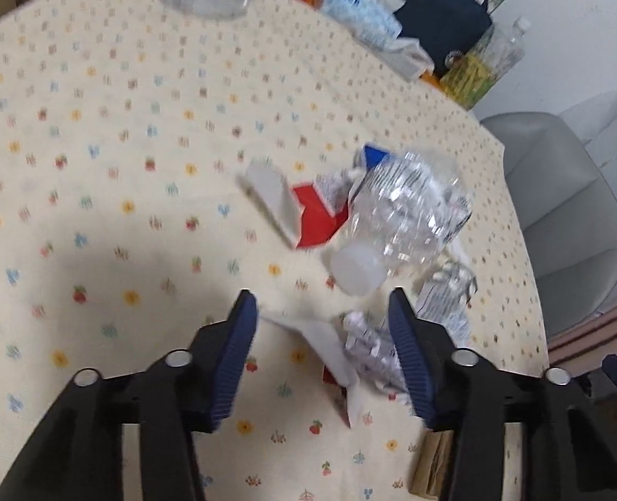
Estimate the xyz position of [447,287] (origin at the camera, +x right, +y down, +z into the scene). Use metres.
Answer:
(0.098, 0.028, 0.217)

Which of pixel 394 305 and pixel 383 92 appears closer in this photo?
pixel 394 305

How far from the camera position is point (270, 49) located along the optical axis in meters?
0.30

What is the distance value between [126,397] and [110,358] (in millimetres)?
67

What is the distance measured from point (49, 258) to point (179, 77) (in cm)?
17.1

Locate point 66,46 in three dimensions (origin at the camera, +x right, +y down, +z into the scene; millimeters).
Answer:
(-200, -156, 171)

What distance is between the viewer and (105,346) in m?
0.12

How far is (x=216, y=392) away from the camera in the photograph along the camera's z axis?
0.241ft

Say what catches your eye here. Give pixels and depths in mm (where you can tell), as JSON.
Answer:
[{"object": "floral tablecloth", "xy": [55, 171], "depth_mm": 139}, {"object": "crushed clear plastic bottle", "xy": [407, 214]}]

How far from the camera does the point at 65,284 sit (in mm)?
122

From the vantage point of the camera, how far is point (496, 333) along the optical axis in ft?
0.86

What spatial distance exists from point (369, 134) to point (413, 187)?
0.12 metres

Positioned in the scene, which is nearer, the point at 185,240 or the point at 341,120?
the point at 185,240

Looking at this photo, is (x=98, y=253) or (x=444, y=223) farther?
(x=444, y=223)

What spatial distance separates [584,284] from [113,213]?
72.0 centimetres

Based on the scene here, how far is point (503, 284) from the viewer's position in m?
0.31

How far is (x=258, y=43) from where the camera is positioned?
0.29 meters

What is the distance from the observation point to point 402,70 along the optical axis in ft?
1.49
